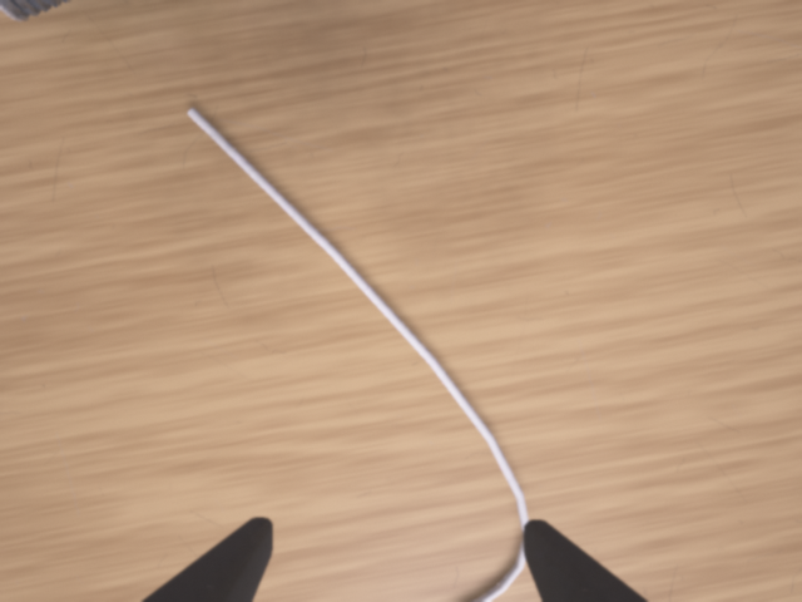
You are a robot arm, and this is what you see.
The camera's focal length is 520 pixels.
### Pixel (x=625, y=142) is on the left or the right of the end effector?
Confirmed: right.

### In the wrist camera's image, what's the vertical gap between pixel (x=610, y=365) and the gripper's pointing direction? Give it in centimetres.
Go 3.8 centimeters up.

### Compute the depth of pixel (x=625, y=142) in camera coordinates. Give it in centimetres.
Close to 21.3 centimeters.

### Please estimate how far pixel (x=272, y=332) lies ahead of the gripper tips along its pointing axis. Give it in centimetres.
Pixel (x=272, y=332): 6.6 centimeters.

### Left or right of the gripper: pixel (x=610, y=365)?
Right, no doubt.

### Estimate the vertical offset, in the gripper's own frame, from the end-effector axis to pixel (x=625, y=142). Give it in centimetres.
Around 12.9 centimeters up, I think.

